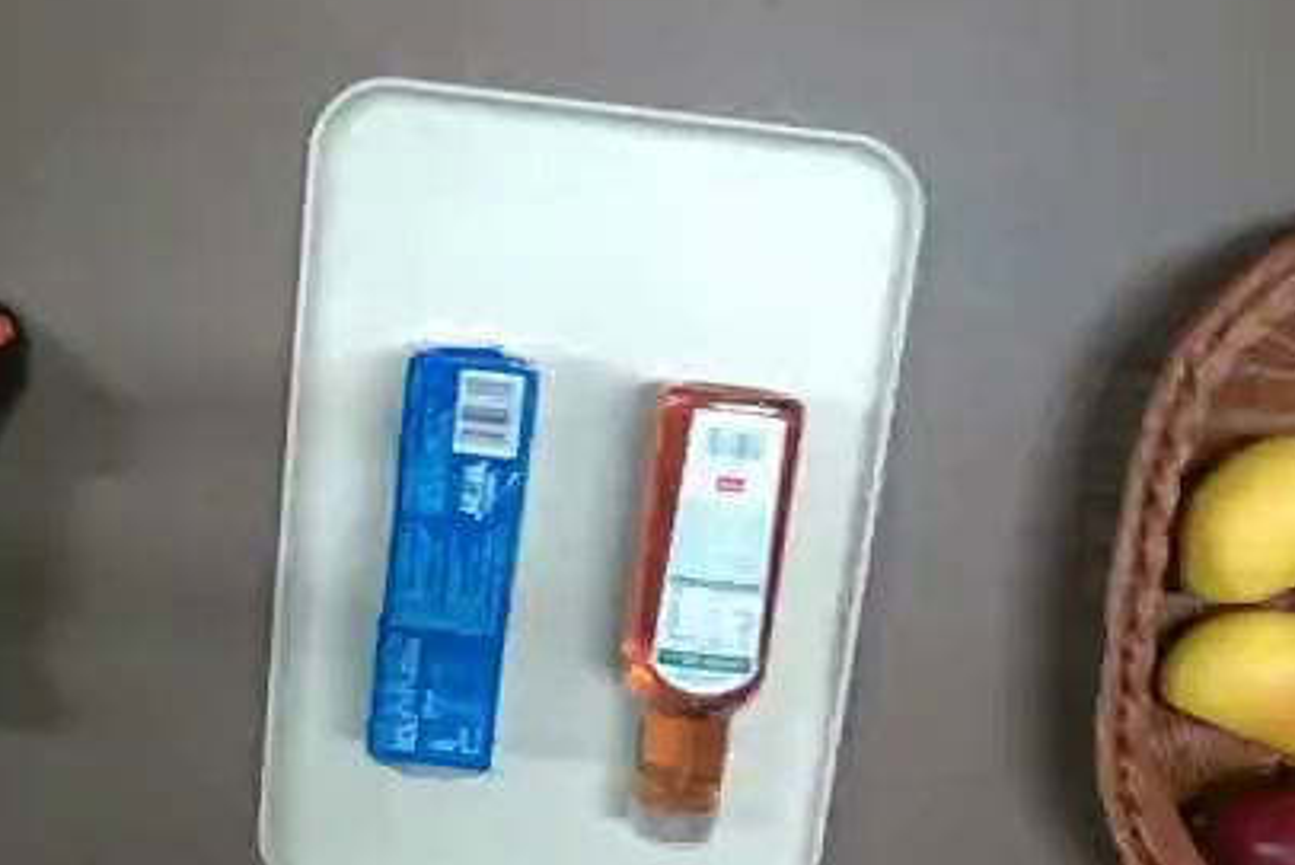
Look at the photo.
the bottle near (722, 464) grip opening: 5.9 centimetres
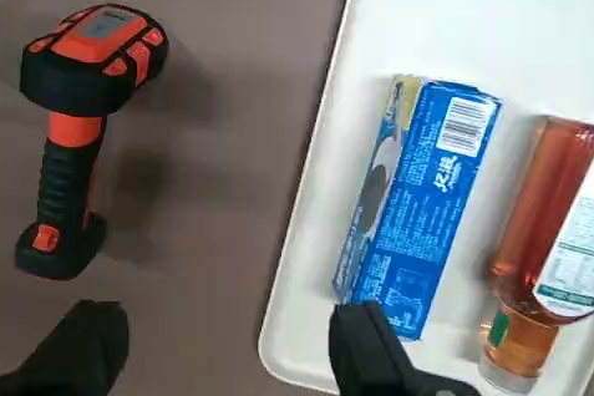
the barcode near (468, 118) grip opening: 2.7 centimetres
